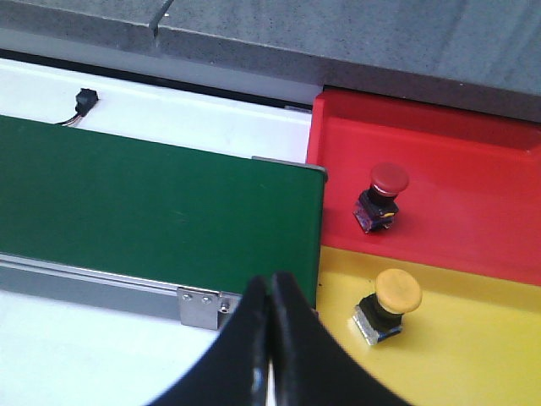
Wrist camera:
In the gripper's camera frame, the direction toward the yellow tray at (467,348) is down.
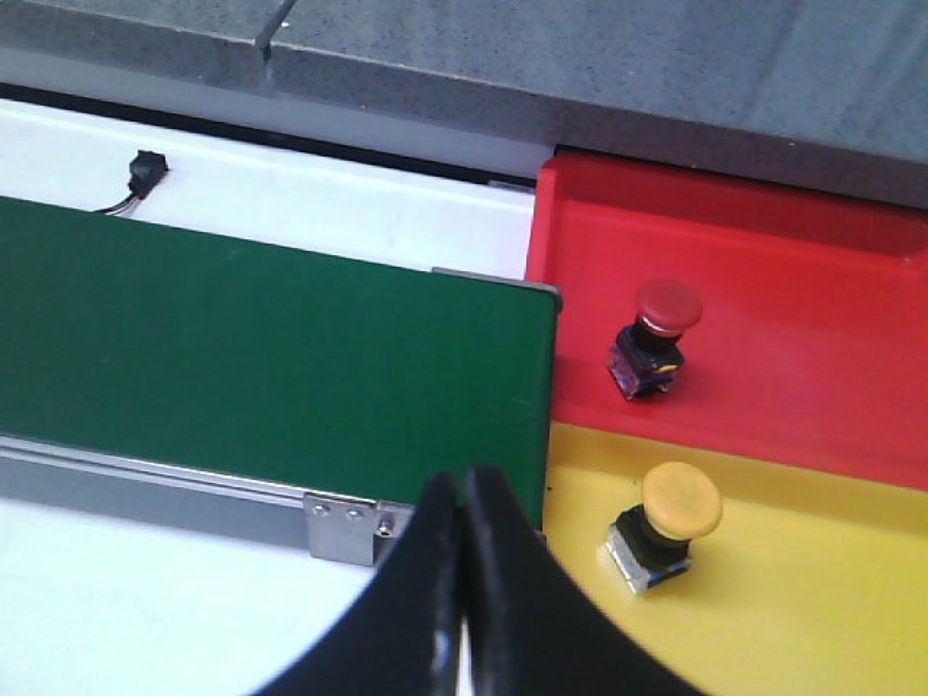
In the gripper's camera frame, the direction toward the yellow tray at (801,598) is down.
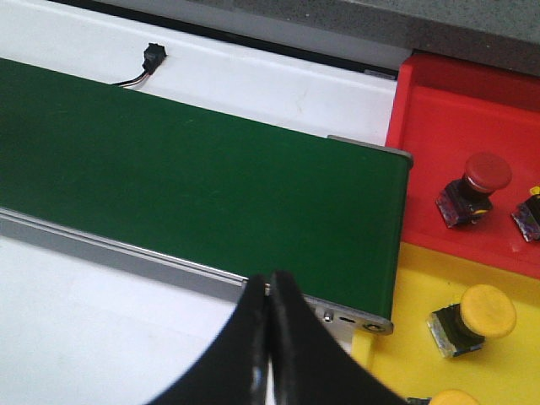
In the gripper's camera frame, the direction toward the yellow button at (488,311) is down.
